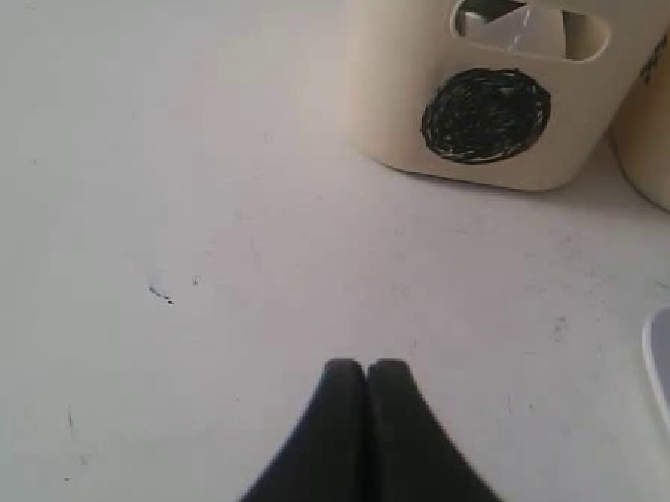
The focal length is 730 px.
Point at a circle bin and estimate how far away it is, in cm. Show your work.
Position in the image: (441, 103)
Edge pixels: (346, 42), (655, 42)
Size in the image = 655 - 346 = 309 px
Physical size ≈ 15.7 cm
Distance from the camera = focal length · physical size / size in the image = 730 · 15.7 / 309 = 37.1 cm
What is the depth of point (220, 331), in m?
0.299
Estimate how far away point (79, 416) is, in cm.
25.5
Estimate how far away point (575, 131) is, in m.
0.398
